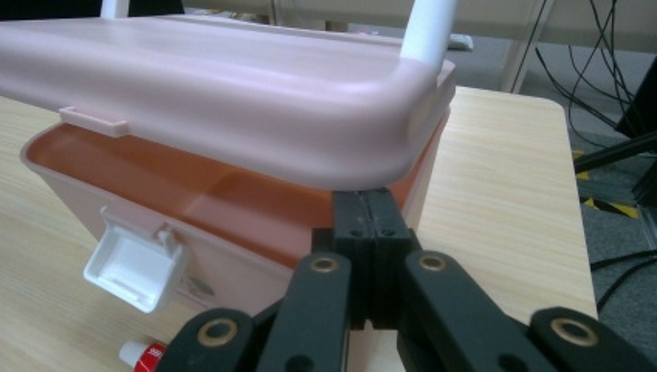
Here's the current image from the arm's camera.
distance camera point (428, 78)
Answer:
Roughly 110mm
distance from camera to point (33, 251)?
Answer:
Roughly 296mm
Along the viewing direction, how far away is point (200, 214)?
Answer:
Roughly 315mm
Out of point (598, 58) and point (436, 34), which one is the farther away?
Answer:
Point (598, 58)
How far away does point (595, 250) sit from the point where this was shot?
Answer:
Roughly 979mm
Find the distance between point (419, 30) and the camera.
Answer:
Roughly 120mm
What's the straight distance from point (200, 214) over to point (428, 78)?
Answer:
Roughly 262mm
